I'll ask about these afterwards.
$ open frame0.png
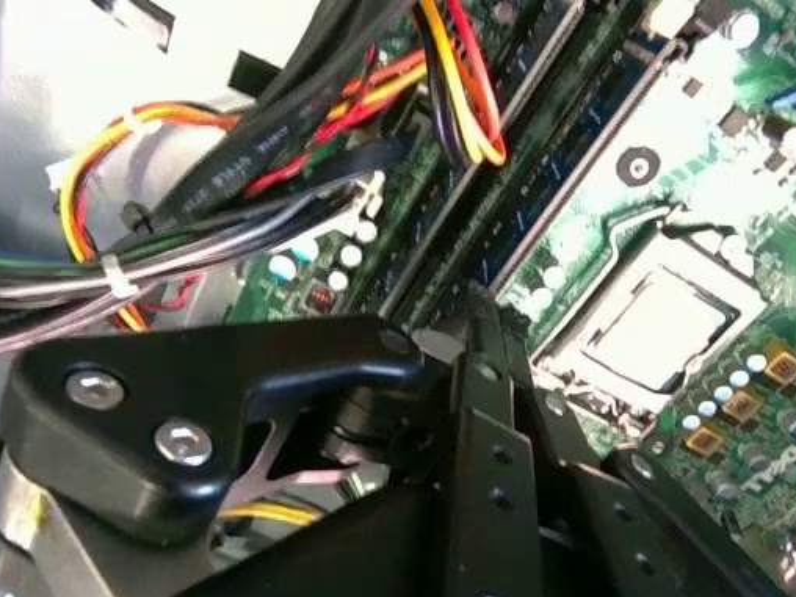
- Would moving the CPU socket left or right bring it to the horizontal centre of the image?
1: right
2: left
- 2
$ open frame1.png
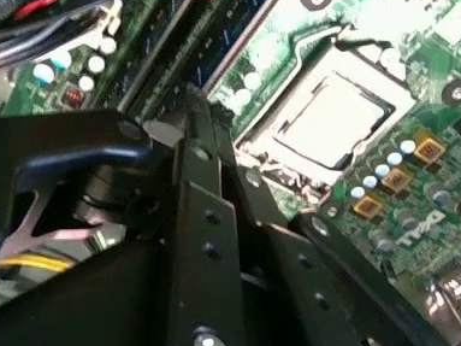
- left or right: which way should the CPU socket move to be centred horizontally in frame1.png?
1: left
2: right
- 1
